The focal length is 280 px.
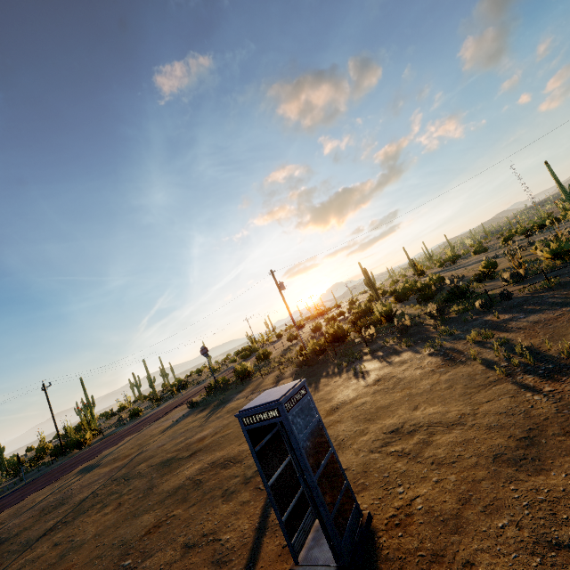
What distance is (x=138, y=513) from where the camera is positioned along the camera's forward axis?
31.3 ft

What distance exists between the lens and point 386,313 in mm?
24703

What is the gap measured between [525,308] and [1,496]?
39465 mm

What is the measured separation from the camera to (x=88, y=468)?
62.6 ft

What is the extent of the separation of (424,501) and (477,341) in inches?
343

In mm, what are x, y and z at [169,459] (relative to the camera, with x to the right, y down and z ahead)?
(-5511, 8319, 13617)

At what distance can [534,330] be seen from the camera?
10.2 metres

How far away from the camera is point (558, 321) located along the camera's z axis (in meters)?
10.1

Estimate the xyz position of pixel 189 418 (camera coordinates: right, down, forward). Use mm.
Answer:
(-7223, 10045, 21500)

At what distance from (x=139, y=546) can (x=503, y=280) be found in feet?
78.9

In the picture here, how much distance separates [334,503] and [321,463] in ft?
1.97

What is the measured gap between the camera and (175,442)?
53.0ft

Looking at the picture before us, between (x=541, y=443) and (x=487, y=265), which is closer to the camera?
(x=541, y=443)

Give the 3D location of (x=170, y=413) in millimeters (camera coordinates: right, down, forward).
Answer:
(-11250, 12651, 28016)

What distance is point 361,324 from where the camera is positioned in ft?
84.4

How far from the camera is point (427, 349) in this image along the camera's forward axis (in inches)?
530

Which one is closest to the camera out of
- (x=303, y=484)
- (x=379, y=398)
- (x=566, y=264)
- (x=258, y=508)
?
(x=303, y=484)

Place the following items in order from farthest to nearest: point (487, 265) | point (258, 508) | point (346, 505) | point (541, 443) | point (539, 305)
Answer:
1. point (487, 265)
2. point (539, 305)
3. point (258, 508)
4. point (541, 443)
5. point (346, 505)

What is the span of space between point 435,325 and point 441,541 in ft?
43.2

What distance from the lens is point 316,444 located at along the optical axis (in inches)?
192

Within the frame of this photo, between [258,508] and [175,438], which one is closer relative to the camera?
[258,508]

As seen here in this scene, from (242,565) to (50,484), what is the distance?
854 inches

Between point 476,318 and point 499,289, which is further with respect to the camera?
point 499,289
